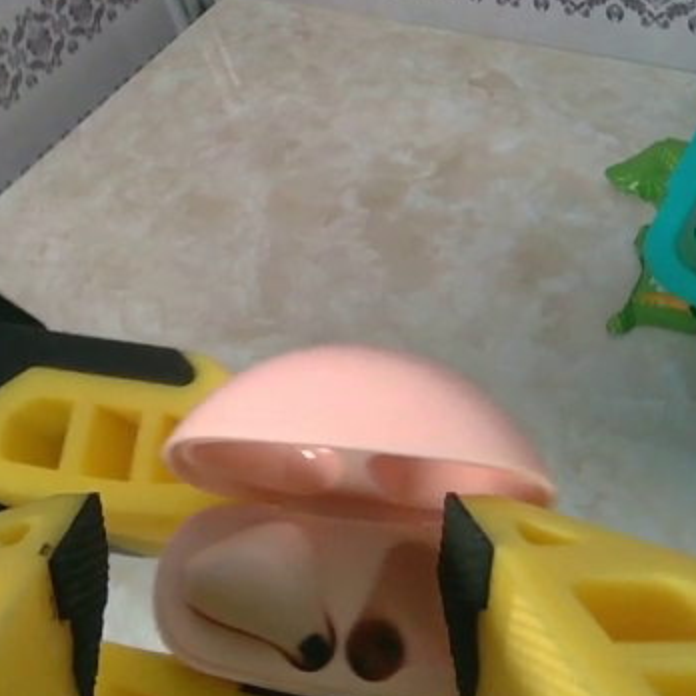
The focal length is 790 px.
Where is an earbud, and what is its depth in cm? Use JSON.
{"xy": [255, 583], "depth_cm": 9.5}
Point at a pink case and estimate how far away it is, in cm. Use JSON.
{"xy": [299, 589], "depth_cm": 9.4}
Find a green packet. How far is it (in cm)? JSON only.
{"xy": [655, 309], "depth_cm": 44.8}
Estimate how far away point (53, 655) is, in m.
0.076
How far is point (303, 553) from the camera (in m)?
0.096
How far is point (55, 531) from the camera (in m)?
0.079
